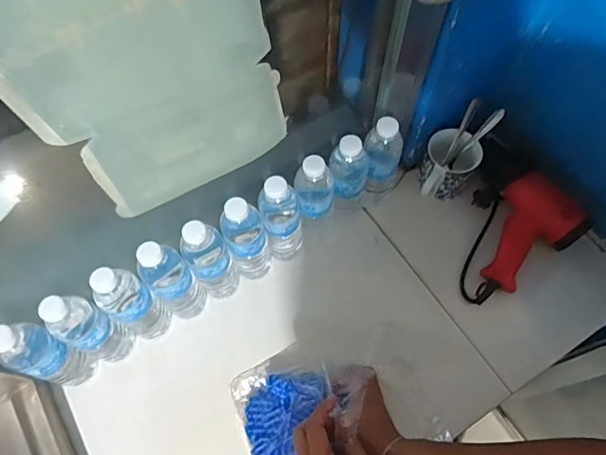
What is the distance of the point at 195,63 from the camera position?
1.453 ft

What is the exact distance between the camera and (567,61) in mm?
702

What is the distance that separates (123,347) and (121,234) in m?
0.226

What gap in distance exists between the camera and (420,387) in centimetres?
70.9

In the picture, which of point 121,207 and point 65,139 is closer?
point 65,139

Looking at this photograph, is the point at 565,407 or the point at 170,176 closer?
the point at 170,176

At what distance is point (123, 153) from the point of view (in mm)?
480

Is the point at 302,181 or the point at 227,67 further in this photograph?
the point at 302,181

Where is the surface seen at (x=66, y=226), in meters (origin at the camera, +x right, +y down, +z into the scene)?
(-0.272, -0.001, 0.528)

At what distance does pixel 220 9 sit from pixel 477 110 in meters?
0.503

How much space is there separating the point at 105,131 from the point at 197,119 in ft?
0.323

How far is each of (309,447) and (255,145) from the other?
1.222 feet

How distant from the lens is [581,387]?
50.55 inches

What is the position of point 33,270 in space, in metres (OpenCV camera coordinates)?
(-0.318, 0.050, 0.543)

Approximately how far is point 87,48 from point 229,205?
0.894ft

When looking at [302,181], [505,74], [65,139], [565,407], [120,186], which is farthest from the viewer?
[565,407]

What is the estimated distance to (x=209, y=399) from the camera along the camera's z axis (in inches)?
27.24

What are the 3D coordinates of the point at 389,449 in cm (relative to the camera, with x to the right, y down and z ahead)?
(10.1, 25.9, 53.7)

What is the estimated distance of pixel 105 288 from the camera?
0.567 m

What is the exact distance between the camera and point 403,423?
66.0 cm

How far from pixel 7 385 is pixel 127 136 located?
1.456 feet

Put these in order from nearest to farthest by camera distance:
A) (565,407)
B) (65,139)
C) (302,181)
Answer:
(65,139), (302,181), (565,407)

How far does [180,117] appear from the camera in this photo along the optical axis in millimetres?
485
